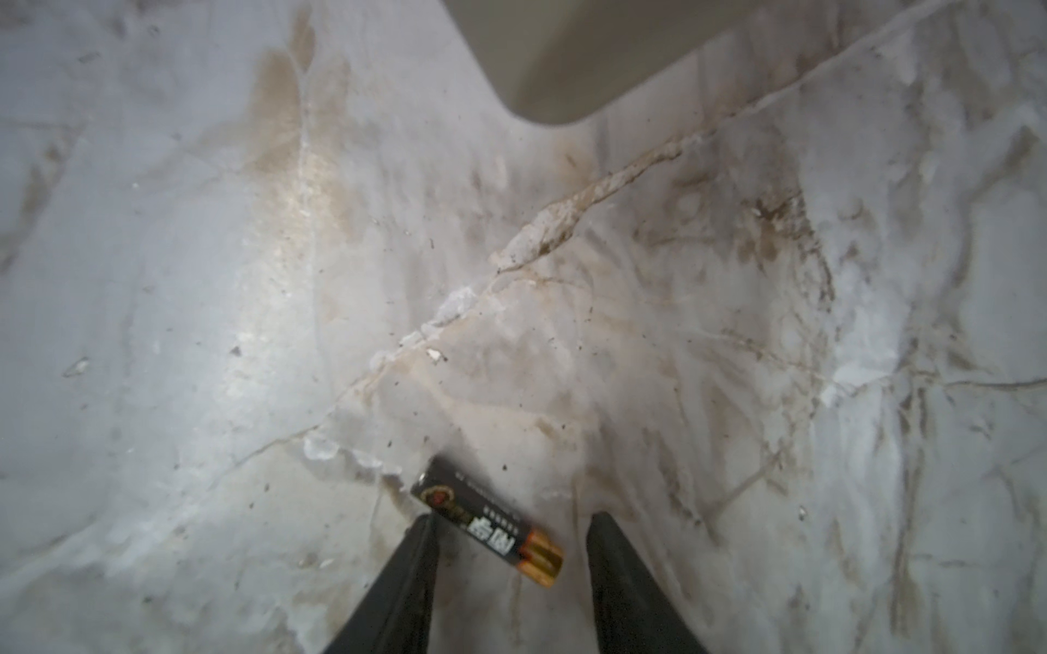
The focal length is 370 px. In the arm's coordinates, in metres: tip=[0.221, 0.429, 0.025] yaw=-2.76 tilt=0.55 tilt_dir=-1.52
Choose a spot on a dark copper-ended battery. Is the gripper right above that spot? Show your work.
Dark copper-ended battery: at (445, 489)
Going straight down, the gripper lands at: (506, 522)
Error right in the picture ~ -0.017 m
Error up in the picture ~ 0.009 m
Picture right, in the arm's axes = (cos(yaw), sin(yaw)) = (cos(-2.76), sin(-2.76)) = (-0.928, -0.372)
Picture up, in the arm's axes = (-sin(yaw), cos(yaw)) = (0.372, -0.928)
Move = error right * picture right + error up * picture up = -0.017 * (-0.928, -0.372) + 0.009 * (0.372, -0.928) = (0.019, -0.002) m
New position = tip + move = (0.221, 0.429) + (0.019, -0.002) = (0.240, 0.427) m
Length of the move = sqrt(0.019**2 + (-0.002)**2) = 0.019 m
Lined up (within 0.02 m)? 0.019 < 0.02, so yes
